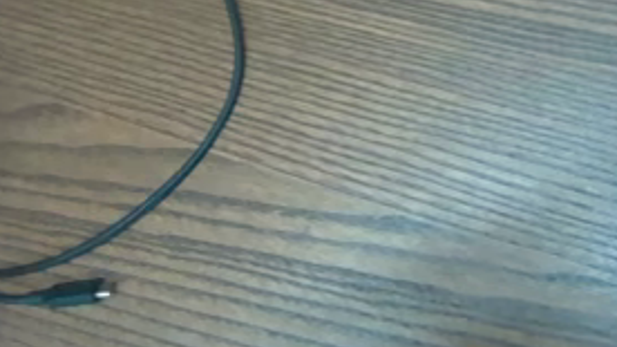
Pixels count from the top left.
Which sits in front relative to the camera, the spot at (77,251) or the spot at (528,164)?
I'd say the spot at (528,164).
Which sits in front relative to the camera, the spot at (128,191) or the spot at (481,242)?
I'd say the spot at (481,242).
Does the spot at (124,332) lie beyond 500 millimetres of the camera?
No.
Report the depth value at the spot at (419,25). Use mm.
Its depth is about 316 millimetres.
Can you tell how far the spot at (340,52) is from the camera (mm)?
About 324 millimetres from the camera.
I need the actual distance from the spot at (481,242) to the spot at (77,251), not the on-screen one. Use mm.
Just about 186 millimetres.
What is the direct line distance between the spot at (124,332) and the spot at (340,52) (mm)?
About 159 millimetres apart.
